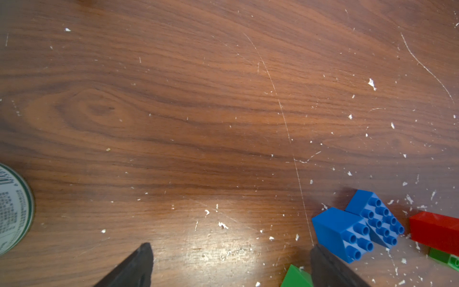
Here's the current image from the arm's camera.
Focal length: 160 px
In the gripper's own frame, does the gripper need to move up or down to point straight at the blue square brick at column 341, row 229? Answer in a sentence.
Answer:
You'd move down.
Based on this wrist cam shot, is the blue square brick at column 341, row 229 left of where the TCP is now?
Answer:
no
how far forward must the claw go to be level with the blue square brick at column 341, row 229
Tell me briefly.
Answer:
The blue square brick at column 341, row 229: 4.3 cm.
